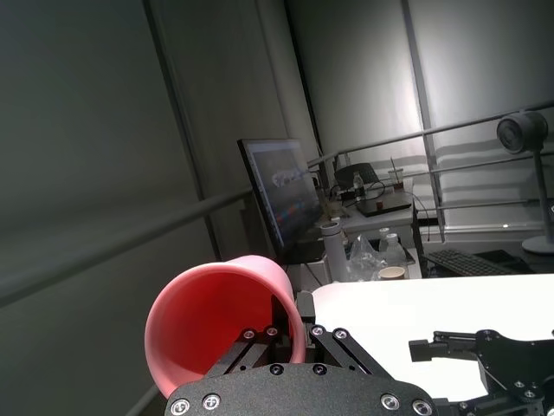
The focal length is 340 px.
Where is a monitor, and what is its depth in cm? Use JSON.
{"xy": [281, 198], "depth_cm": 112.8}
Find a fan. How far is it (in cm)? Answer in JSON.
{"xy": [523, 134], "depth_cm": 214.5}
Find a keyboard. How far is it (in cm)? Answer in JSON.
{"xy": [459, 258], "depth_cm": 118.8}
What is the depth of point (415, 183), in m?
3.006
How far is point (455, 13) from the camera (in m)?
2.529
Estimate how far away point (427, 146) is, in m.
2.855
